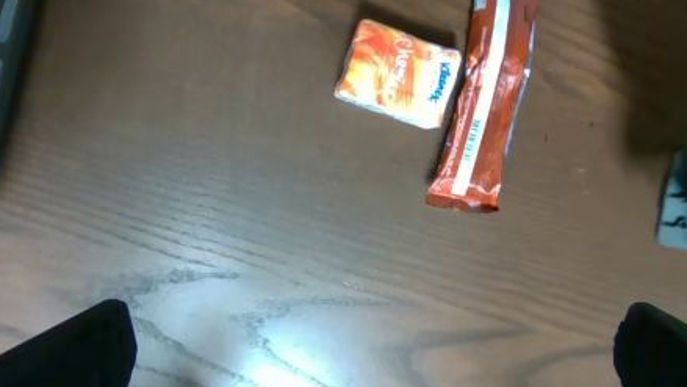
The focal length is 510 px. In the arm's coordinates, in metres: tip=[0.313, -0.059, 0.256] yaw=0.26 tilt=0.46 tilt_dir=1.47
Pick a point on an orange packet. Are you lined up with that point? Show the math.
Orange packet: at (467, 184)
Going straight down, the gripper lands at: (304, 188)
Offset right in the picture: about 0.109 m
Offset up in the picture: about 0.005 m
Picture right, in the arm's axes = (cos(yaw), sin(yaw)) = (cos(0.26), sin(0.26)) = (0.966, 0.257)
Picture up, in the arm's axes = (-sin(yaw), cos(yaw)) = (-0.257, 0.966)
Move = offset right * picture right + offset up * picture up = 0.109 * (0.966, 0.257) + 0.005 * (-0.257, 0.966) = (0.104, 0.033) m
New position = tip + move = (0.313, -0.059) + (0.104, 0.033) = (0.417, -0.026) m
Distance to move = sqrt(0.104^2 + 0.033^2) = 0.109 m
Lined up (within 0.02 m)? 0.109 >= 0.02, so no
